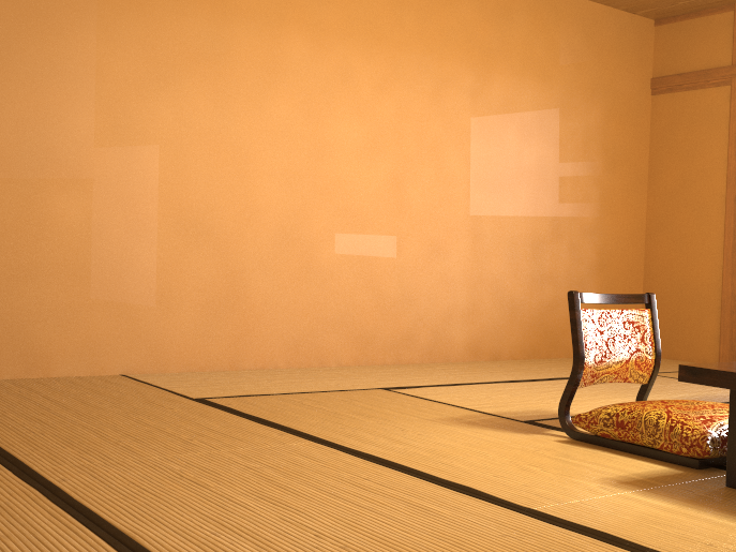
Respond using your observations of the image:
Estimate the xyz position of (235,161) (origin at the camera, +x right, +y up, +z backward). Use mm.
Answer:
(-698, 605, -5033)

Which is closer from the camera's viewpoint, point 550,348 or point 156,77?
point 156,77

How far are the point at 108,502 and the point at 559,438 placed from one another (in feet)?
5.69

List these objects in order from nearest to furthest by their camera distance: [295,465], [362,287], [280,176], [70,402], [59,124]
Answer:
[295,465] < [70,402] < [59,124] < [280,176] < [362,287]

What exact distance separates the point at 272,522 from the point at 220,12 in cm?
336

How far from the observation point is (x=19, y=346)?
4.46 metres

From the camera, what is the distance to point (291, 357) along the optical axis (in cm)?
528

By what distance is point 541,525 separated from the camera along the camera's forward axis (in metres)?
2.31

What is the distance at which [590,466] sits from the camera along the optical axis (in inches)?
119

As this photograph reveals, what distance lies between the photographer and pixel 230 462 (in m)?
2.89

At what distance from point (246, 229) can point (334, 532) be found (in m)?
3.06

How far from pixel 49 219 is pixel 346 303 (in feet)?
5.66

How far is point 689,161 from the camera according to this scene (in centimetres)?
667

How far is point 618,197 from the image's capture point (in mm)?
6789

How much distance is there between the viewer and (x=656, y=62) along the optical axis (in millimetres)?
6927

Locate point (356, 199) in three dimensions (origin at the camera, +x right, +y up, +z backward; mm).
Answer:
(-67, 440, -5482)

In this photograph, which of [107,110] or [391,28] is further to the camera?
[391,28]

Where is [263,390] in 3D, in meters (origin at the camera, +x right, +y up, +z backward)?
(-0.48, -0.53, -4.41)

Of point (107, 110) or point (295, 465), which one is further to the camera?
point (107, 110)

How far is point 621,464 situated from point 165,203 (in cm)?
273

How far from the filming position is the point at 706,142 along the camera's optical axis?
21.5 feet

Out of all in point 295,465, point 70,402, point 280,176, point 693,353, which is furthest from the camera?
point 693,353

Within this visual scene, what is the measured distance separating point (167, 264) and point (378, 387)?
1235 millimetres
